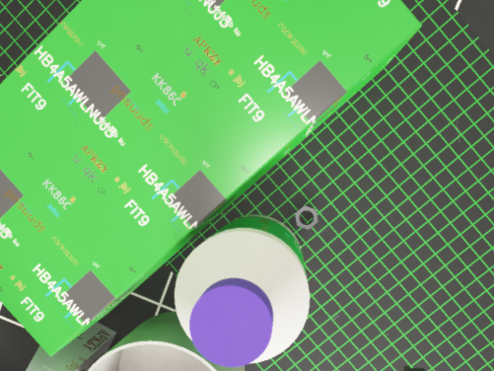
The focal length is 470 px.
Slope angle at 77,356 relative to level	90°
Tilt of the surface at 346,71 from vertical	90°
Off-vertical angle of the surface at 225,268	33°
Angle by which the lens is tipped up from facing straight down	5°
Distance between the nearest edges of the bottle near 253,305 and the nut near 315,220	0.005 metres
